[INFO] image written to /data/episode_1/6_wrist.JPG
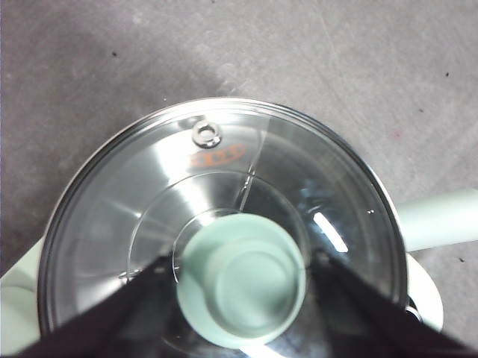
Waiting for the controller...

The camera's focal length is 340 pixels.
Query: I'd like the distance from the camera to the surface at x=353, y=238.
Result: I'd estimate 163 millimetres.
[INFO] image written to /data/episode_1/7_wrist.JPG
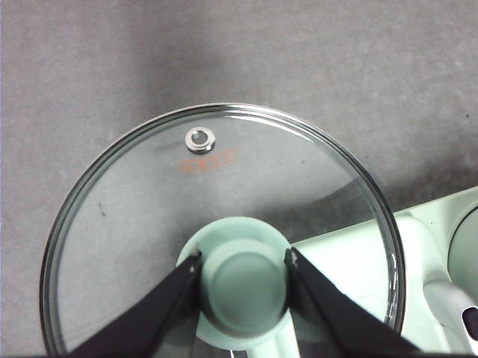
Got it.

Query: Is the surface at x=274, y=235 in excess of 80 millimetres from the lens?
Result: yep
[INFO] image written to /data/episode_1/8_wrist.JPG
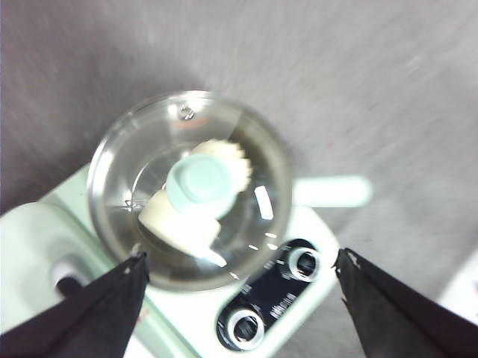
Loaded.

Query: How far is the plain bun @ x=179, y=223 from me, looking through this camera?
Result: Looks like 262 millimetres.
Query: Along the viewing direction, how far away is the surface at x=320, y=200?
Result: Close to 305 millimetres.
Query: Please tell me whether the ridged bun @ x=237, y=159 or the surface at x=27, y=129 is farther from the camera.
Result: The surface at x=27, y=129 is the farther one.
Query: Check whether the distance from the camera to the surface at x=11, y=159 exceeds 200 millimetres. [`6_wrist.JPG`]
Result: yep
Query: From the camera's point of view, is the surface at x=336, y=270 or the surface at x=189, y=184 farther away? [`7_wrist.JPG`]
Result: The surface at x=189, y=184 lies farther out.
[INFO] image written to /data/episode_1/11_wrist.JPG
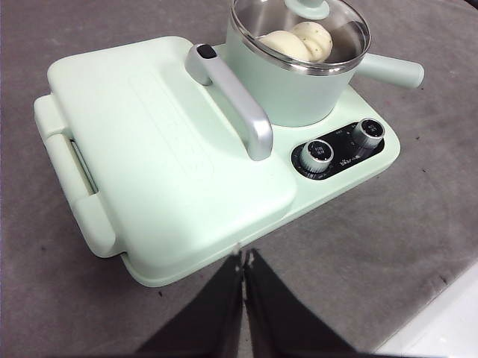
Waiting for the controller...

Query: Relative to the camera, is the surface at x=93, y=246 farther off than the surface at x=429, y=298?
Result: nope
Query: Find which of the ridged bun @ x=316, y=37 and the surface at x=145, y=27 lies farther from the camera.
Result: The surface at x=145, y=27 sits farther back.
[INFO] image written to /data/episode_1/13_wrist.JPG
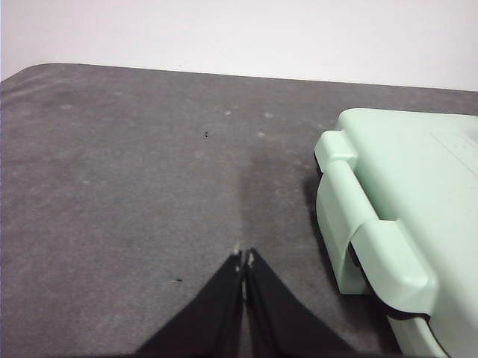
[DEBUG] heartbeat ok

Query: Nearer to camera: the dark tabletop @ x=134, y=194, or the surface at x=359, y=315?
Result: The closer one is the surface at x=359, y=315.
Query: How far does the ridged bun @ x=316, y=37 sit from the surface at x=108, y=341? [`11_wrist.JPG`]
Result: That's roughly 368 millimetres.
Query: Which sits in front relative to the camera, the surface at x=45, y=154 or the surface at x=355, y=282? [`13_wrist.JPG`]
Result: The surface at x=355, y=282 is closest.
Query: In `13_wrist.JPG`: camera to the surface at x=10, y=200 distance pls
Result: Roughly 310 millimetres from the viewpoint.
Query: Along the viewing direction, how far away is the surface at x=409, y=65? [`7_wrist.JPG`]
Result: It's about 439 millimetres away.
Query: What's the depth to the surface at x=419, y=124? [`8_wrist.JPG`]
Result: Depth: 482 millimetres.
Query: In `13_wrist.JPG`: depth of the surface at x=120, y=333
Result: The surface at x=120, y=333 sits about 215 millimetres away.
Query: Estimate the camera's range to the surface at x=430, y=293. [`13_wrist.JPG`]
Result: 169 millimetres or so.
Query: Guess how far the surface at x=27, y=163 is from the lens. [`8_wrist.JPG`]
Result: Looks like 363 millimetres.
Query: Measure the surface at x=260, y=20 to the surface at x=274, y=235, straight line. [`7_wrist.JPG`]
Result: Straight line: 388 millimetres.
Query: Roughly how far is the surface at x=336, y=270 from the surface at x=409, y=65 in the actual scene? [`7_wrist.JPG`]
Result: About 300 millimetres.
